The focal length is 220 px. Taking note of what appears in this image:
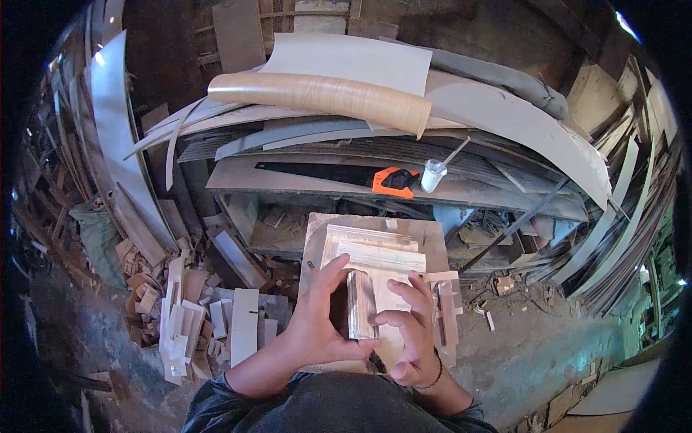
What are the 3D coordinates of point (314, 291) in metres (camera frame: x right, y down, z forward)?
(-0.040, 0.072, 0.228)

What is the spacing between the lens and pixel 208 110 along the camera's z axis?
460 mm

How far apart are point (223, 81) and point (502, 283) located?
2.160 metres

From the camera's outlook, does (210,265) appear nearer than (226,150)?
No

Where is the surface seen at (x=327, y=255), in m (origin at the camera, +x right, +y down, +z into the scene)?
(-0.059, 0.078, 0.543)

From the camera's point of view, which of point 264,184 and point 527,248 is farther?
point 527,248

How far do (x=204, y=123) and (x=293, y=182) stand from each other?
0.333 m

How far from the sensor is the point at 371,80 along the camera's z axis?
500 mm

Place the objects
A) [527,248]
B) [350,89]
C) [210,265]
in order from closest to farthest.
[350,89] → [527,248] → [210,265]

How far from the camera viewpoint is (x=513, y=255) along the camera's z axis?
1.097 m

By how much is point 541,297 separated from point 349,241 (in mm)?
2234

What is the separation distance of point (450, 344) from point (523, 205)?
0.635 m

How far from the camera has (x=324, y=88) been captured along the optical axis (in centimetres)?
37.2

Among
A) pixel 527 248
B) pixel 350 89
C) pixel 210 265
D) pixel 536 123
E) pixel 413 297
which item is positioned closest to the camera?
pixel 413 297

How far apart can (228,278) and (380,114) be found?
4.489 ft

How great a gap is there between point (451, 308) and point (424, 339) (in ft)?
1.127

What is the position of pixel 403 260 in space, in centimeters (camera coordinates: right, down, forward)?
(13.0, 9.1, 53.7)

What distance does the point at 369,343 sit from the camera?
223 mm

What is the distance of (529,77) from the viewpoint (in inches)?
22.03

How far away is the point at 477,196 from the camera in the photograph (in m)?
0.701

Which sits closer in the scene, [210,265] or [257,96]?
[257,96]

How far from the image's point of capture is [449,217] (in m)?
0.917

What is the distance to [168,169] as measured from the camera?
418mm
